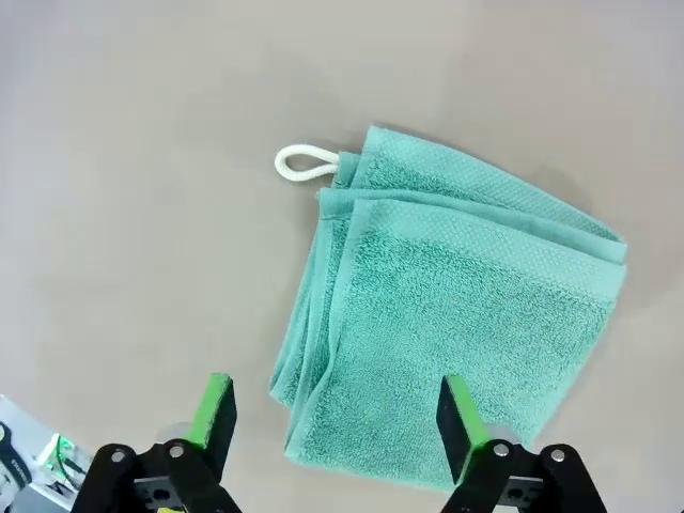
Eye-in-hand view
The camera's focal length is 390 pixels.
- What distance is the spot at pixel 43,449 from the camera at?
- 42.7 cm
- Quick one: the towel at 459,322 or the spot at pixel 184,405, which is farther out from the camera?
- The spot at pixel 184,405
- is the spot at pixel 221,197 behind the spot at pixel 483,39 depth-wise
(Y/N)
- Y
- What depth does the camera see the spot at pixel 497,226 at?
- 17.3 cm
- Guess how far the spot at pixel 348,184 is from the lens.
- 18.7 cm
